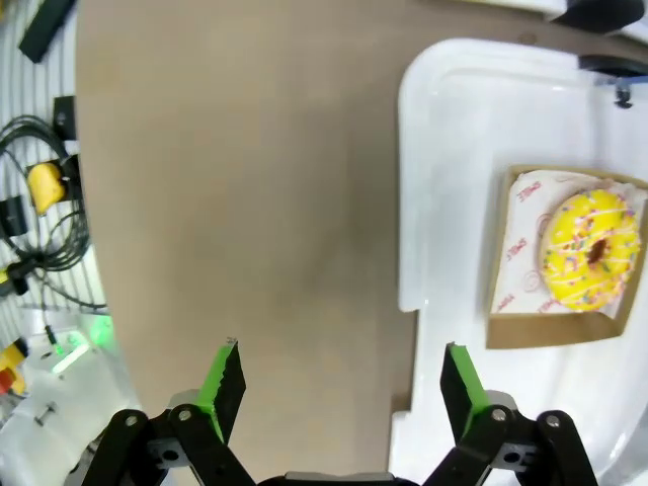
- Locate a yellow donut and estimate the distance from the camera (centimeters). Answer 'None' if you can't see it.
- x=589, y=250, 21.4 cm
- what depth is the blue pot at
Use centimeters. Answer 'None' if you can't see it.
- None
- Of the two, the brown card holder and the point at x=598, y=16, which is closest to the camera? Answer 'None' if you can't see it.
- the point at x=598, y=16
